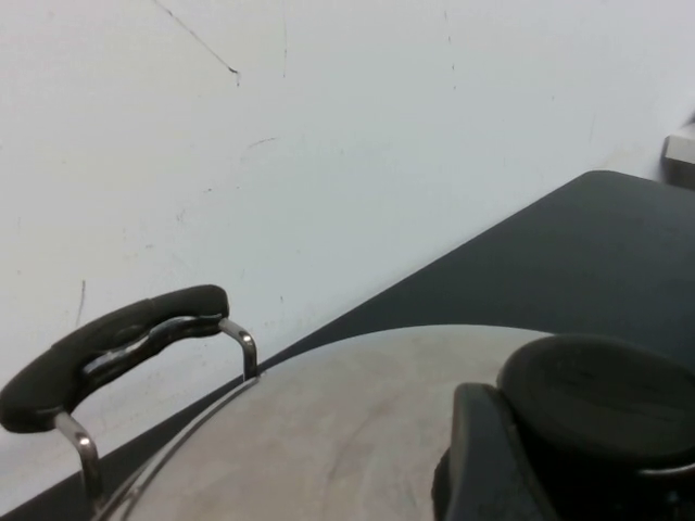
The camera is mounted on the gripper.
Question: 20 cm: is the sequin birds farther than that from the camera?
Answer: I can't see the sequin birds here.

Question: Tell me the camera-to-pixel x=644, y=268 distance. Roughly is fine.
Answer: 57 cm

